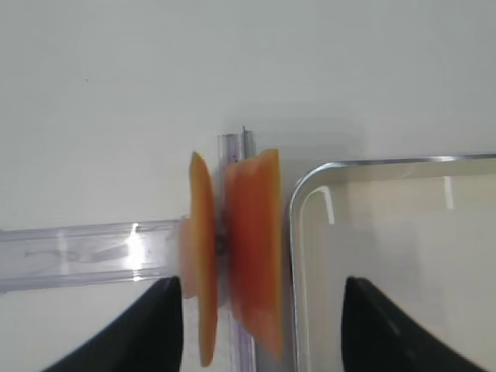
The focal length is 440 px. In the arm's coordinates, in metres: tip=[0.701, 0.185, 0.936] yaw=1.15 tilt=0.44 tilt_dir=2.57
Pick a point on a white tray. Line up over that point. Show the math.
White tray: pixel (443, 230)
Going straight down, the gripper lands at: (249, 266)
Error right in the image ≈ 0.127 m
Error up in the image ≈ 0.013 m
Image right, in the arm's axes = (cos(yaw), sin(yaw)) = (cos(1.15), sin(1.15)) = (0.408, 0.913)
Image up, in the arm's axes = (-sin(yaw), cos(yaw)) = (-0.913, 0.408)
Move = error right × image right + error up × image up = 0.127 × (0.408, 0.913) + 0.013 × (-0.913, 0.408) = (0.040, 0.121) m
New position = tip + move = (0.701, 0.185) + (0.040, 0.121) = (0.741, 0.306) m
Length of the move = √(0.040² + 0.121²) = 0.127 m
Lined up before the move (within 0.02 m)? 0.127 ≥ 0.02, so no
